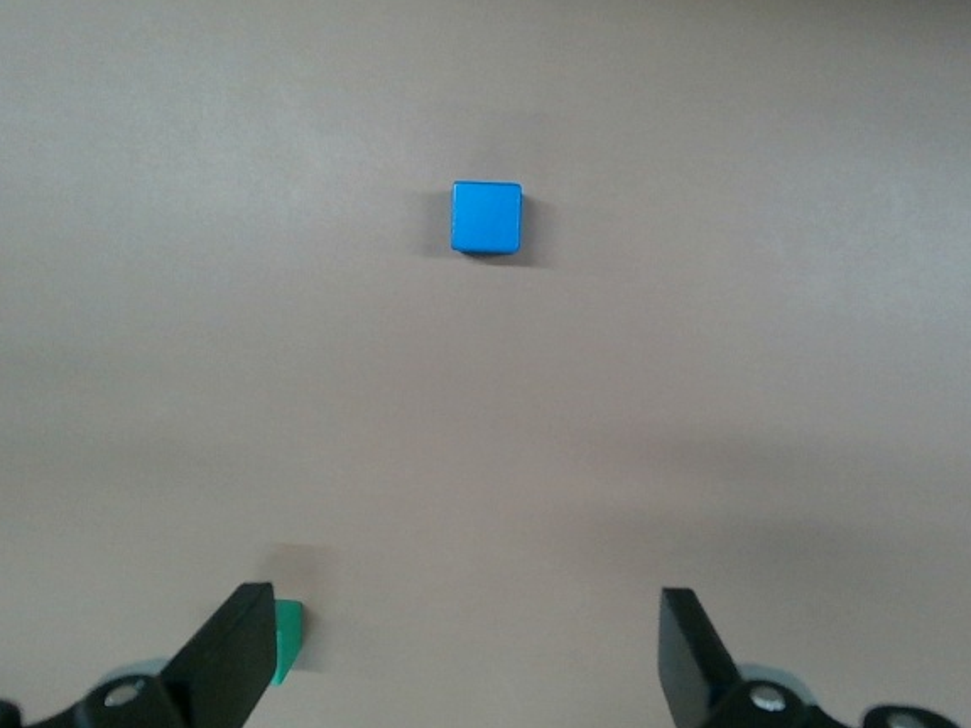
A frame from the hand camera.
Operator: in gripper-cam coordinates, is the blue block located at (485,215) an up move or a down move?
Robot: Up
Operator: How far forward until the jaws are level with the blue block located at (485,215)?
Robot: Roughly 33.2 centimeters
